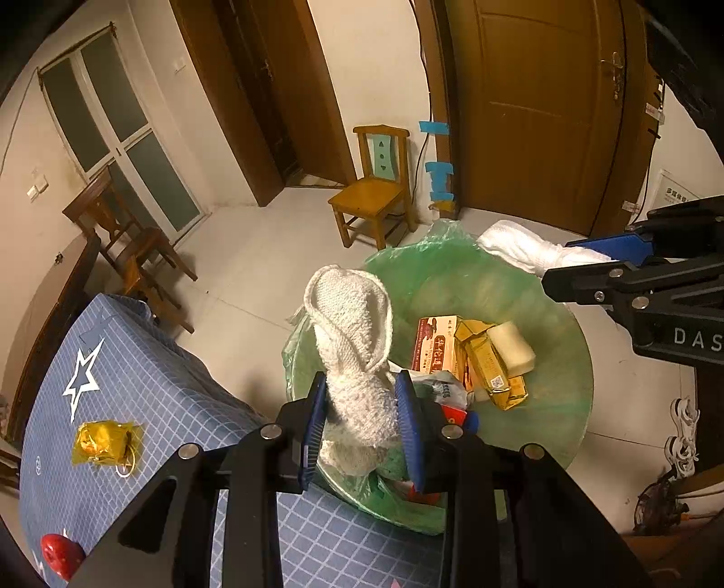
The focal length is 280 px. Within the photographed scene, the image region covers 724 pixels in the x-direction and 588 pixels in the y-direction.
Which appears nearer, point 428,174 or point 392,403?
point 392,403

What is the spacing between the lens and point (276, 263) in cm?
139.9

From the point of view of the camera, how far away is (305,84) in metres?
1.239

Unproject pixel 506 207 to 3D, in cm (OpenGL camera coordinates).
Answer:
(73.9, 51.5, -121.7)

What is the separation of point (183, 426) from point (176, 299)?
1.598 meters

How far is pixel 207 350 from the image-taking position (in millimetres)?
1153

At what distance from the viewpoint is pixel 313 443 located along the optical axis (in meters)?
0.077

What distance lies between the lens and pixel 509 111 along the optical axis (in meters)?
0.822

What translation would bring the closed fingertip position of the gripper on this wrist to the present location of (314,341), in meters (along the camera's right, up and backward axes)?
(-0.039, 0.007, -0.099)

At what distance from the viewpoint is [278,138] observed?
173.4cm

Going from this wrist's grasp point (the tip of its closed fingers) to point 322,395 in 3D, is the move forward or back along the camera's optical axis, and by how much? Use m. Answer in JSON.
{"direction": "back", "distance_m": 0.032}

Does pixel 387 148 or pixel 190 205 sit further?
pixel 190 205

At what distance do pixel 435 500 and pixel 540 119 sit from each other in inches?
51.44

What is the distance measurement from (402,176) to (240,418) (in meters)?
1.099

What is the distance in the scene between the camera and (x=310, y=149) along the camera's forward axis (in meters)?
1.705

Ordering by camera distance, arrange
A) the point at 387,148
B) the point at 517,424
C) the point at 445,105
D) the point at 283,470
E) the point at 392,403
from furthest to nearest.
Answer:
the point at 387,148, the point at 445,105, the point at 517,424, the point at 392,403, the point at 283,470

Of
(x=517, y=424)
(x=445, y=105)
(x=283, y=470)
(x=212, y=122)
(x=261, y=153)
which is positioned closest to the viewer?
(x=283, y=470)

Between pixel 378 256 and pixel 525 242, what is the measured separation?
0.146 metres

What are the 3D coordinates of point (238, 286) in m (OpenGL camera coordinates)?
(-0.655, 0.117, -1.368)

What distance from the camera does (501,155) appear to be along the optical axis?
1.012 m

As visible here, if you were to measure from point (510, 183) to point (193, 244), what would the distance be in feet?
6.882

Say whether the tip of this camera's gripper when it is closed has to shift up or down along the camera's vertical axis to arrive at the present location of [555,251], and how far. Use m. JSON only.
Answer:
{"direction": "up", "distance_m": 0.064}

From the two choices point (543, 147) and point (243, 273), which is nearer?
point (543, 147)

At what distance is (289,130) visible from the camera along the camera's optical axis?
5.396 feet

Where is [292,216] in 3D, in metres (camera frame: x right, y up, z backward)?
(-0.431, 0.570, -1.633)

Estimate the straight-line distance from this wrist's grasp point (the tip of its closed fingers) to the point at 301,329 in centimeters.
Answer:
11.1

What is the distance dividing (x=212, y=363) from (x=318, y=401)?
1223 mm
